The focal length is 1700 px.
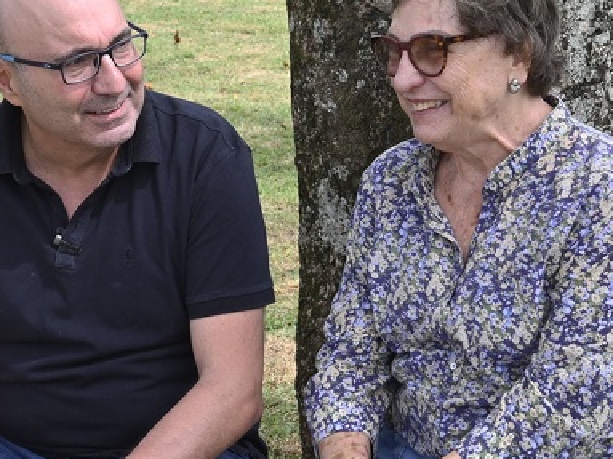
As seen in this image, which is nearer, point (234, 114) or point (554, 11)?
point (554, 11)

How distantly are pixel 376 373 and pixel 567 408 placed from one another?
0.38m

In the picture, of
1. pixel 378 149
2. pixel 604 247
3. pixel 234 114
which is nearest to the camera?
pixel 604 247

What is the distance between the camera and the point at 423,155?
290cm

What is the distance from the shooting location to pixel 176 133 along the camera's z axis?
313cm

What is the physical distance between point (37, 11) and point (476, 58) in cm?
82

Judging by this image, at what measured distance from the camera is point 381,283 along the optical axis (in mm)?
2872

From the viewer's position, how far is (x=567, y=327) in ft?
8.75

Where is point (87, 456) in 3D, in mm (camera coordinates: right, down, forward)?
(-403, 417, 3162)

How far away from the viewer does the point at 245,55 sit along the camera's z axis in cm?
901

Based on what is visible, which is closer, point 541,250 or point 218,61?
point 541,250

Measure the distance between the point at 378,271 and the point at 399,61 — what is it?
360 mm

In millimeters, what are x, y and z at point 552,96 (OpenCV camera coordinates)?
(415, -224, 2859)

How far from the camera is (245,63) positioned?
879 centimetres

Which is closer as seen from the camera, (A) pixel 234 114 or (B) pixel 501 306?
(B) pixel 501 306

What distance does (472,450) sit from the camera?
2680mm

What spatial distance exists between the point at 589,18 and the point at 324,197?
0.68m

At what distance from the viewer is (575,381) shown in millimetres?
2652

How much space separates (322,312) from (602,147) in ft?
3.46

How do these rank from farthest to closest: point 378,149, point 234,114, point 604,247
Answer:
1. point 234,114
2. point 378,149
3. point 604,247

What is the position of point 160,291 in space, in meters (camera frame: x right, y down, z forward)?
(-0.26, 0.11, 3.08)

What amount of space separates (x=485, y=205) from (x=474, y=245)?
0.24ft

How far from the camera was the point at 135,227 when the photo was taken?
3080 mm
